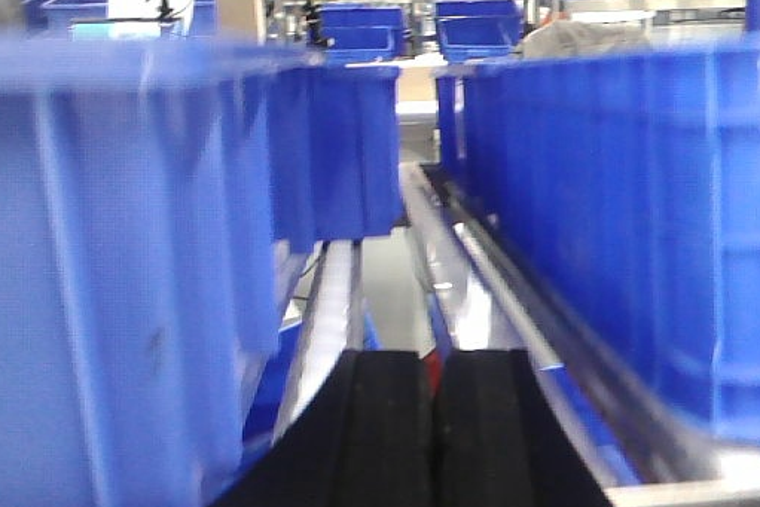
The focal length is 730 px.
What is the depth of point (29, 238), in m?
0.22
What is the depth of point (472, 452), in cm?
8.7
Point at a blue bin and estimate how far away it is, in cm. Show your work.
Position in the image: (728, 238)
Edge pixels: (674, 50), (695, 423)
Span in pixels = sqrt((695 - 674)^2 + (423 - 50)^2) = 374 px
Actual span ≈ 15.7 cm
Depth = focal length * actual span / span in pixels = 730 * 15.7 / 374 = 30.6 cm
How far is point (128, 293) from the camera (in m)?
0.24
